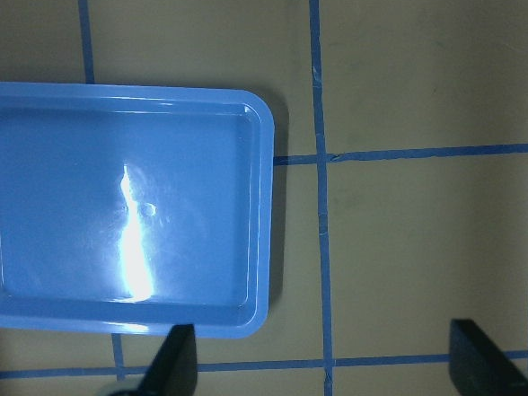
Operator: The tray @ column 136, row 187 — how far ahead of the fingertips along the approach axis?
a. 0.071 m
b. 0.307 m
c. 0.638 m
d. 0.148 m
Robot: b. 0.307 m
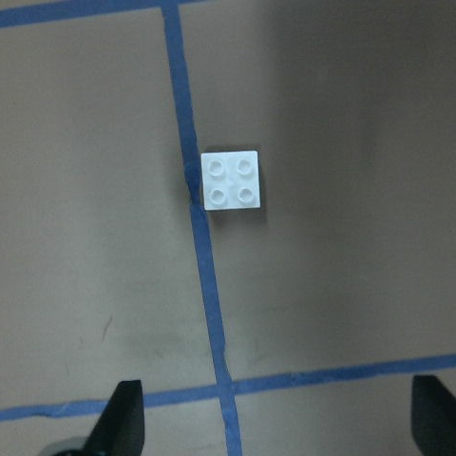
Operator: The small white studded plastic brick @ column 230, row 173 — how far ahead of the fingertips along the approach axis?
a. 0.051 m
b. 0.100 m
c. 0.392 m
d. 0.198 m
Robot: b. 0.100 m
